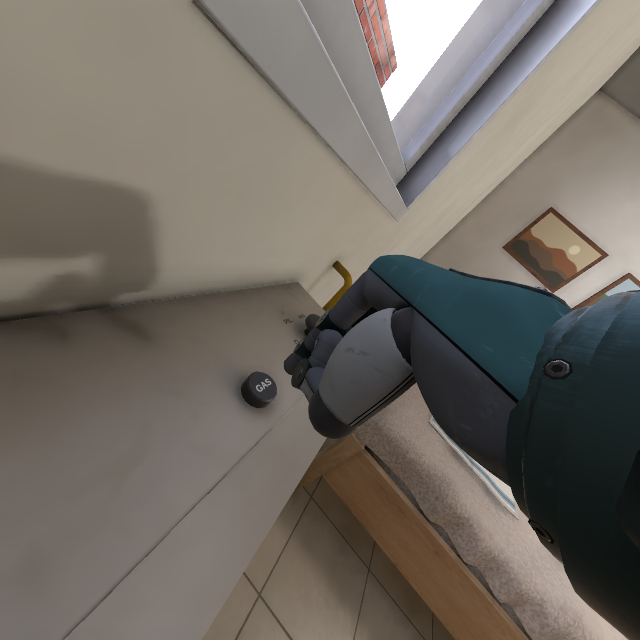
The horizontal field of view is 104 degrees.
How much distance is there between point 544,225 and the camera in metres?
2.050

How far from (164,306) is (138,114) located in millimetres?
135

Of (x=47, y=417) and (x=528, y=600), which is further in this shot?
(x=528, y=600)

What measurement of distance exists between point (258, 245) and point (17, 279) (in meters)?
0.166

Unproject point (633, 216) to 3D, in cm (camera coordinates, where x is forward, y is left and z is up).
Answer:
(185.3, -231.6, 76.5)

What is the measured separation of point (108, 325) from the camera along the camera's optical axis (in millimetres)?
167

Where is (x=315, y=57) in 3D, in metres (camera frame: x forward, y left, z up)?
(0.139, 0.002, 0.146)

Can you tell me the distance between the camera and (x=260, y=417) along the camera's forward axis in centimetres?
19.5

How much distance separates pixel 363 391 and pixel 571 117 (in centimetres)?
301.5

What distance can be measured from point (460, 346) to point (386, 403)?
1.56 inches

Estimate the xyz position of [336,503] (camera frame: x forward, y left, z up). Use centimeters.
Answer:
(114.3, -7.5, -83.6)

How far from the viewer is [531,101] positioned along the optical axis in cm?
60.8

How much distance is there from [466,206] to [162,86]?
74.78 inches

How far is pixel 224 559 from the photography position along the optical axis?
126mm

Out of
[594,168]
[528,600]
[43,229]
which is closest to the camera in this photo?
[43,229]

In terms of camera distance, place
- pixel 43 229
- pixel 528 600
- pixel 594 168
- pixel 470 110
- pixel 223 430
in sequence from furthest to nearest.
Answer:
pixel 594 168 → pixel 528 600 → pixel 470 110 → pixel 223 430 → pixel 43 229

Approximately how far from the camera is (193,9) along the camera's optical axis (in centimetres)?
9.5

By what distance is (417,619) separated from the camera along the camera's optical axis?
3.366 ft

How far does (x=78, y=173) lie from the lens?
10.9cm

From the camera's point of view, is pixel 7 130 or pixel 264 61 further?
pixel 264 61

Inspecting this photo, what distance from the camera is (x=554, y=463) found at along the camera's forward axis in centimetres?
4.1

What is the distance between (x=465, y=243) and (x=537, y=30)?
215.4 centimetres

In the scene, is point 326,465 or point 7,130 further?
point 326,465
